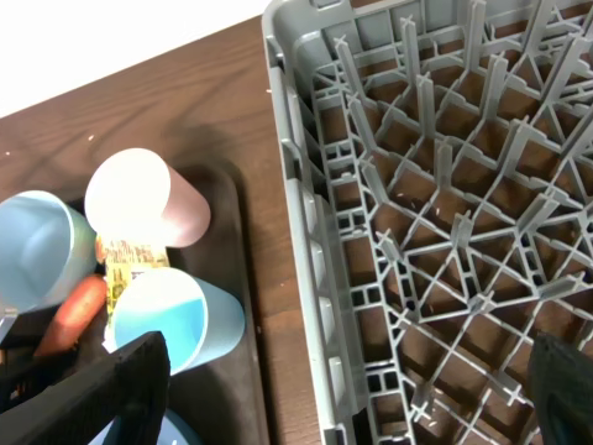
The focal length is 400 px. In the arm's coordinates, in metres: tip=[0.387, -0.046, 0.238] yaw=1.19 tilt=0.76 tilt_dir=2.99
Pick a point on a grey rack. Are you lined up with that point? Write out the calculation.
Grey rack: at (482, 186)
Going straight down, the gripper lands at: (418, 353)
Offset right in the picture ≈ 0.058 m
Offset up in the picture ≈ 0.134 m
Picture right, in the arm's axes = (cos(yaw), sin(yaw)) = (cos(1.19), sin(1.19)) = (0.372, 0.928)
Picture up, in the arm's axes = (-sin(yaw), cos(yaw)) = (-0.928, 0.372)
Move = offset right * picture right + offset up * picture up = 0.058 * (0.372, 0.928) + 0.134 * (-0.928, 0.372) = (-0.103, 0.104) m
Goal = tip + move = (0.387, -0.046) + (-0.103, 0.104) = (0.284, 0.058) m
Length of the move = sqrt((-0.103)^2 + 0.104^2) = 0.146 m
Lined up (within 0.02 m)? 0.146 >= 0.02, so no
